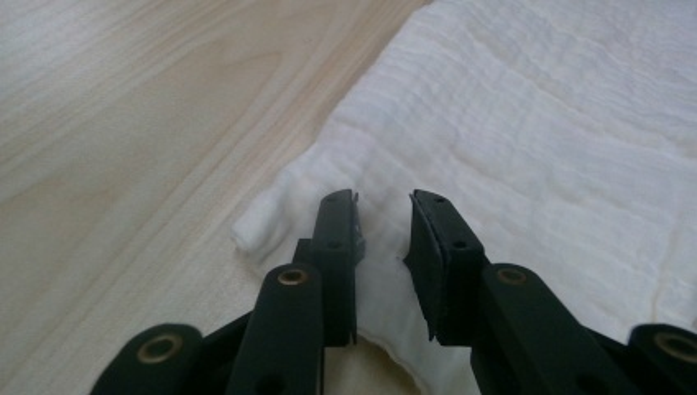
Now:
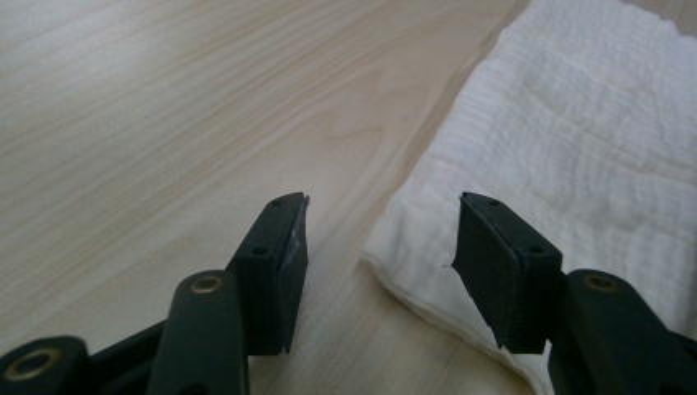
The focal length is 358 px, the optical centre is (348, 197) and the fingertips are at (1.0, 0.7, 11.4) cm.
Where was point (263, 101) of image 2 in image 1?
[145, 34]
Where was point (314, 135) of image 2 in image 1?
[203, 65]
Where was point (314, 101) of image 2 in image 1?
[204, 30]
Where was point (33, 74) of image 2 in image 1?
out of view
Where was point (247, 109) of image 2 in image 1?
[126, 44]
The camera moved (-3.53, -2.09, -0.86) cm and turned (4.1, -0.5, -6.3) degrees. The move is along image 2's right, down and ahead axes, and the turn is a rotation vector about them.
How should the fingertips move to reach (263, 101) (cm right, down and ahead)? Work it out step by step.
Match in image 1: (145, 34)
Lens distortion: small
Corrected for the turn = (145, 34) rotated by (-4.1, 0.5, 6.3) degrees = (172, 45)
Shift in x = 172 - 263 = -91 px
Pixels from centre = 172 - 348 = -176 px
Depth = (focal length * move right - pixels from centre * move ahead) / shift = (358 * (-3.53) - (-176) * (-0.86)) / (-91) = (-1263.74 - 151.36) / (-91) = -1415.1 / (-91) = 15.6 cm
Right of the camera = (x - centre x) * depth / focal length = (263 - 348) * 15.6 / 358 = -3.7 cm
Down from the camera = (y - centre y) * depth / focal length = (101 - 197) * 15.6 / 358 = -4.2 cm
From the fingertips = (right, down, depth) - fingertips = (-3.7, -4.2, 15.6) - (1.0, 0.7, 11.4) = (-4.7, -4.9, 4.2) cm
Between the fingers? no
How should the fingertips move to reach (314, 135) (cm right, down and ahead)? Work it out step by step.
Match in image 1: (203, 65)
Lens distortion: small
Corrected for the turn = (203, 65) rotated by (-4.1, 0.5, 6.3) degrees = (224, 79)
Shift in x = 224 - 314 = -90 px
Pixels from centre = 224 - 348 = -124 px
Depth = (focal length * move right - pixels from centre * move ahead) / shift = (358 * (-3.53) - (-124) * (-0.86)) / (-90) = (-1263.74 - 106.64) / (-90) = -1370.38 / (-90) = 15.2 cm
Right of the camera = (x - centre x) * depth / focal length = (314 - 348) * 15.2 / 358 = -1.4 cm
Down from the camera = (y - centre y) * depth / focal length = (135 - 197) * 15.2 / 358 = -2.6 cm
From the fingertips = (right, down, depth) - fingertips = (-1.4, -2.6, 15.2) - (1.0, 0.7, 11.4) = (-2.4, -3.3, 3.8) cm
Between the fingers? no
